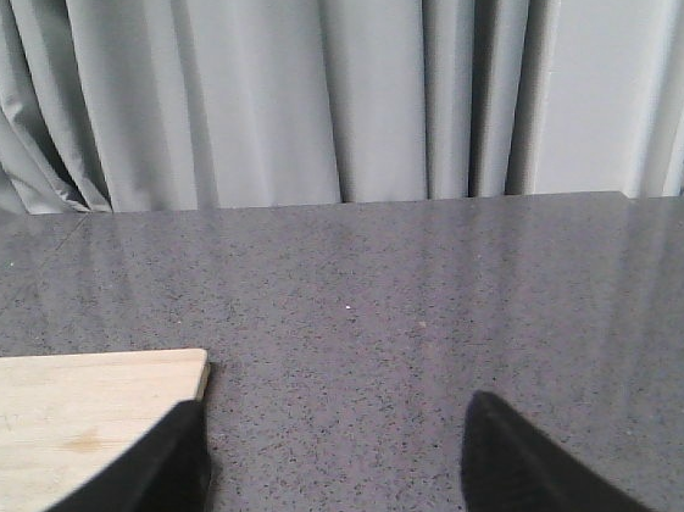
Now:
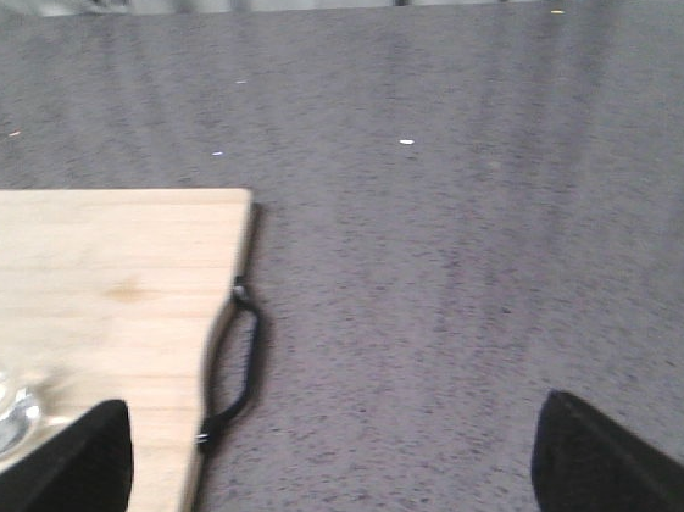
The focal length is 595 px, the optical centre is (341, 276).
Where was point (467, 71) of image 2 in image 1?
[398, 251]
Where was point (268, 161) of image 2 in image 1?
[225, 326]
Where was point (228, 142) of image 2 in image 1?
[189, 312]
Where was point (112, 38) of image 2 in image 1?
[92, 232]
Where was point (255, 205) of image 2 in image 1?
[211, 363]
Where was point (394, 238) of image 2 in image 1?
[336, 387]
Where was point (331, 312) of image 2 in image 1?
[276, 454]
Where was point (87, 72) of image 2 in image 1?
[66, 259]
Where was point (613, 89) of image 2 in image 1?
[520, 263]
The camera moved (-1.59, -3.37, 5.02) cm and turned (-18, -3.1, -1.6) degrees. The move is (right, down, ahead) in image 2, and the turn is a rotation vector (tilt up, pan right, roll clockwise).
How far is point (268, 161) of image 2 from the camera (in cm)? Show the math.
Same point in image 1: (225, 326)
Lens distortion: small
Without the rotation = (225, 326) rotated by (18, 3.1, 1.6) degrees = (257, 134)
Shift in y = 134 - 161 = -27 px
Pixels from centre = 134 - 276 = -142 px
Depth = (focal length · move down - pixels from centre · move ahead) / shift = (595 · (-3.37) - (-142) · 5.02) / (-27) = (-2005.15 - (-712.84)) / (-27) = -1292.31 / (-27) = 47.9 cm
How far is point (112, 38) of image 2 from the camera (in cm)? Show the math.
Same point in image 1: (92, 232)
Lens distortion: small
Without the rotation = (92, 232) rotated by (18, 3.1, 1.6) degrees = (116, 29)
Shift in y = 29 - 38 = -9 px, too small to triangulate
Depth ≈ 63.2 cm
